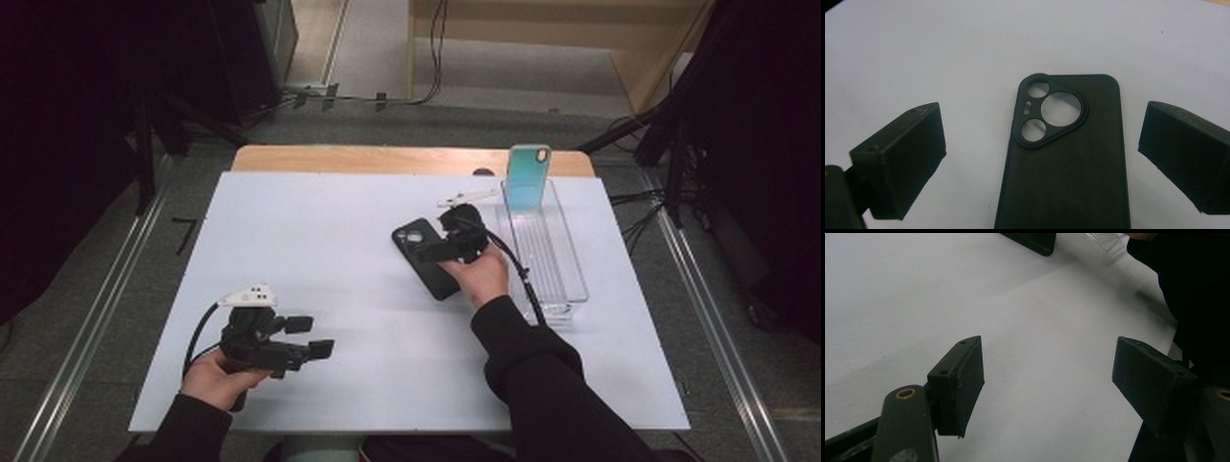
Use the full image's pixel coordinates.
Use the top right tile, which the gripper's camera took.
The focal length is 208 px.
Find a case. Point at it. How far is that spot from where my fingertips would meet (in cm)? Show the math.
Where the fingertips would meet: pixel (1043, 126), depth ≈ 11.2 cm
Case: pixel (1069, 162), depth ≈ 13.2 cm
Forward = object depth − fingertip depth = 13.2 − 11.2 = 2.0 cm
Right of the fingertips ≈ 1.8 cm
Down from the fingertips ≈ 2.4 cm
Straight-line distance = √(forward² + right² + down²) = √(2.0² + 1.8² + 2.4²) = 3.6 cm
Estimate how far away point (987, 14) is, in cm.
24.2
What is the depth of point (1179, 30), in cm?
17.9
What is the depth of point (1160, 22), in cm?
18.7
